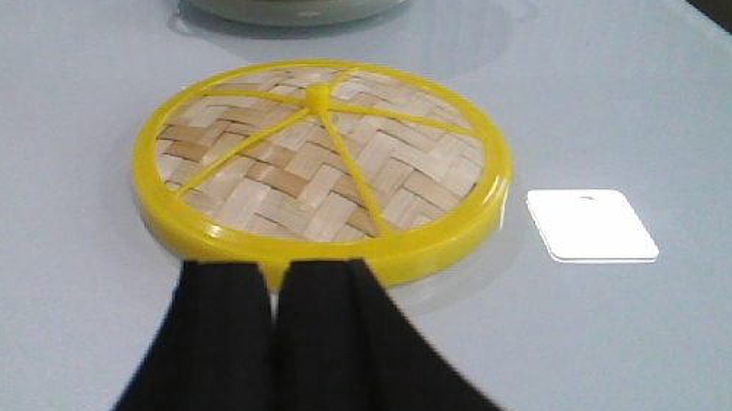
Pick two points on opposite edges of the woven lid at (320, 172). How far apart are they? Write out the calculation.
Real span ≈ 21.0 cm
Edges: (134, 177), (509, 168)
Span in the image = sqrt((509 - 134)^2 + (177 - 168)^2) = 375 px
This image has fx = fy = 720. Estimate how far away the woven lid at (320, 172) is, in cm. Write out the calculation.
Distance from the camera = focal length * real span / span in the image = 720 * 21.0 / 375 = 40.3 cm
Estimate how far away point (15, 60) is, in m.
0.58
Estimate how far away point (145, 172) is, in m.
0.41
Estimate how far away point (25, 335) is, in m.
0.33
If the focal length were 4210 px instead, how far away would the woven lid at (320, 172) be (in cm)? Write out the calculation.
Distance from the camera = focal length * real span / span in the image = 4210 * 21.0 / 375 = 235.8 cm
